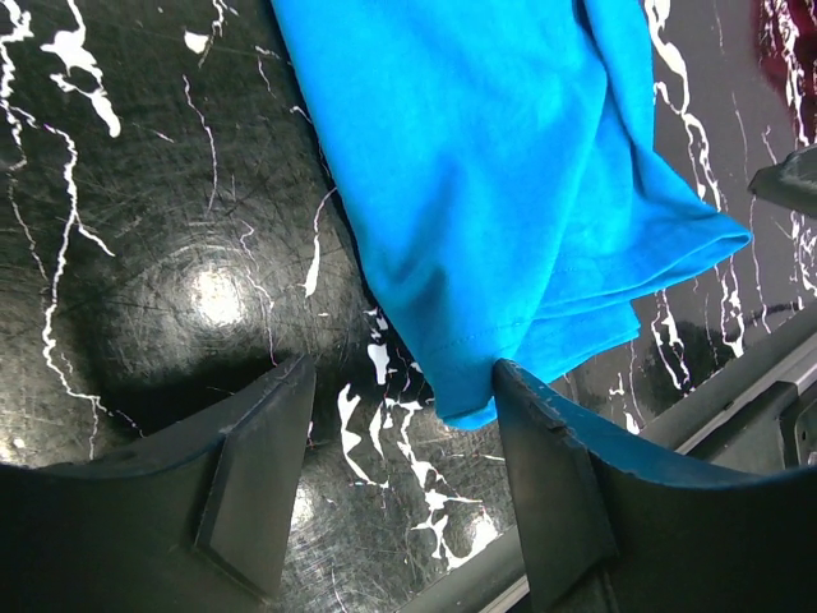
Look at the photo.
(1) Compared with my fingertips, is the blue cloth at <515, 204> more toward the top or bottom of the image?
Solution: top
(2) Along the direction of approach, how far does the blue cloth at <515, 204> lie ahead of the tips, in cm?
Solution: 6 cm
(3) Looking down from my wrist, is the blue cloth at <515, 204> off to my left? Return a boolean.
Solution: false
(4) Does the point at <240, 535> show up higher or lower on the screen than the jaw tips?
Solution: lower
